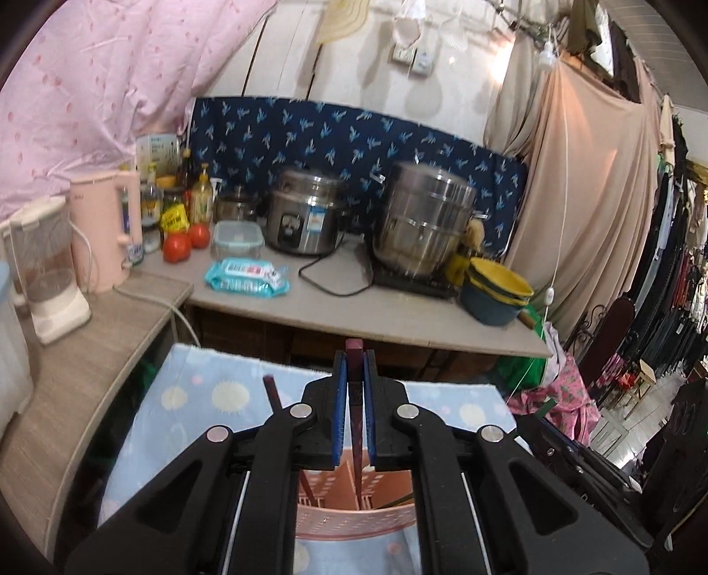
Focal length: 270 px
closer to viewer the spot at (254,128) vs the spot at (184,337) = The spot at (184,337).
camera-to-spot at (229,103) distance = 81cm.
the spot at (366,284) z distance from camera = 79cm.
